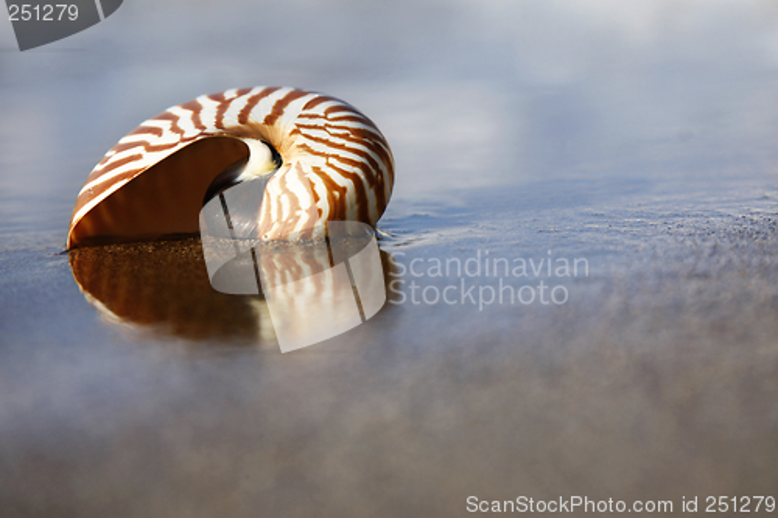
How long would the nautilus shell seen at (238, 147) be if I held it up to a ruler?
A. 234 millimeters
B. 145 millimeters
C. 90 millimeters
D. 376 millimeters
B
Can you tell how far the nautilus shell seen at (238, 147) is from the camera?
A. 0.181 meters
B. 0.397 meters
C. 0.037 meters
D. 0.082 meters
B
